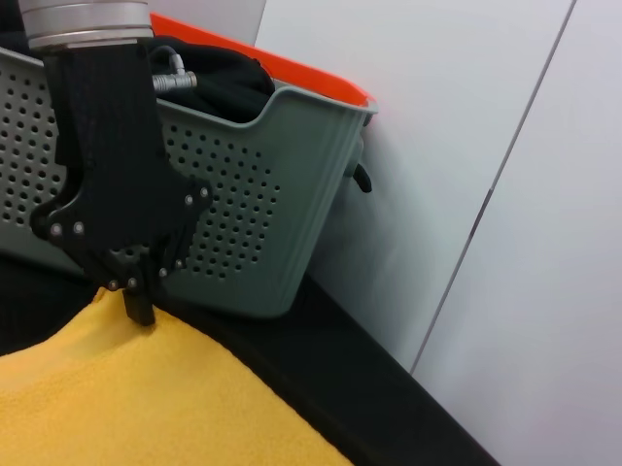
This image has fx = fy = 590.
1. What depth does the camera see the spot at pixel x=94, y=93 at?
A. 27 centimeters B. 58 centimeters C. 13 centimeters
A. 27 centimeters
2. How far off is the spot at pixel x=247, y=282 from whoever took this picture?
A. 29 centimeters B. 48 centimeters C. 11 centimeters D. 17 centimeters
B. 48 centimeters
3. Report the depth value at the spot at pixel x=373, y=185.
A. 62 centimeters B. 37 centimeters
A. 62 centimeters
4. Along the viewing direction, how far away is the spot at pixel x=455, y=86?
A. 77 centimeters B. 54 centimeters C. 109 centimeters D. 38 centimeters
B. 54 centimeters
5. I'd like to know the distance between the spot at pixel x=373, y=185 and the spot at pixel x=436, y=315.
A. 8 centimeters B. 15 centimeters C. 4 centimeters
B. 15 centimeters
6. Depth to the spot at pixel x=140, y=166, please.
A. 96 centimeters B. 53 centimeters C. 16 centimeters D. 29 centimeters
D. 29 centimeters
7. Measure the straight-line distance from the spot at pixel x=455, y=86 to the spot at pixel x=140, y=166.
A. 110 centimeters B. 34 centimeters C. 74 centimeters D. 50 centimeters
B. 34 centimeters
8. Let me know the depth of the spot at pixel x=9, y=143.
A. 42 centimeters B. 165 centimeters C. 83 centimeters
A. 42 centimeters
